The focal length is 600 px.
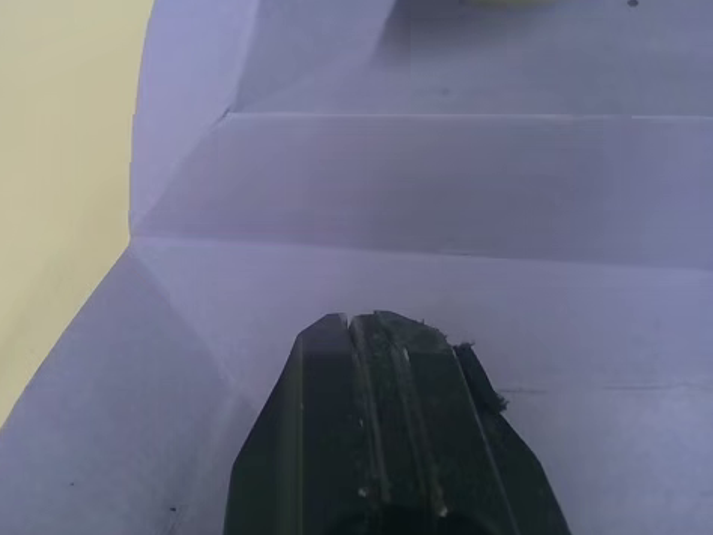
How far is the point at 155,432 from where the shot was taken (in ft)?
0.288

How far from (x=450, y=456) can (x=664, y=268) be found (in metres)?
0.062

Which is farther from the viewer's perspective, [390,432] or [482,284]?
[482,284]

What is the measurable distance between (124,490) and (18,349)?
0.127 feet

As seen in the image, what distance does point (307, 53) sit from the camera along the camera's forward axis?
0.123 metres

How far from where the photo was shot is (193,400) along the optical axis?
93 millimetres

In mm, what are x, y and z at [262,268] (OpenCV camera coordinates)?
(-17, 0, 107)

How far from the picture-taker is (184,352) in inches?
3.86

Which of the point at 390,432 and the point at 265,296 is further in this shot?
the point at 265,296

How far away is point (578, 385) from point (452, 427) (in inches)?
1.59

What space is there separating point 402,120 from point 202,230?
4.3 centimetres

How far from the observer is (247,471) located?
0.202ft

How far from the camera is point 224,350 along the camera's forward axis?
0.325ft

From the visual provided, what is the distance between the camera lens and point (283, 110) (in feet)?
0.388

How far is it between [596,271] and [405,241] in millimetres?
32

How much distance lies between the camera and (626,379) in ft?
0.311

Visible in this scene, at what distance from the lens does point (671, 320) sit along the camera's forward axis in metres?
0.098

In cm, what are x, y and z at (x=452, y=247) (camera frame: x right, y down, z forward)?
(1.7, -0.4, 10.5)

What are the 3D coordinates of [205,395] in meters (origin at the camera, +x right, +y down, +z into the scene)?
(-0.024, 0.021, 0.094)

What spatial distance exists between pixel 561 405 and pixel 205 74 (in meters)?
0.091

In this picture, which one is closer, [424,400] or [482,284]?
[424,400]
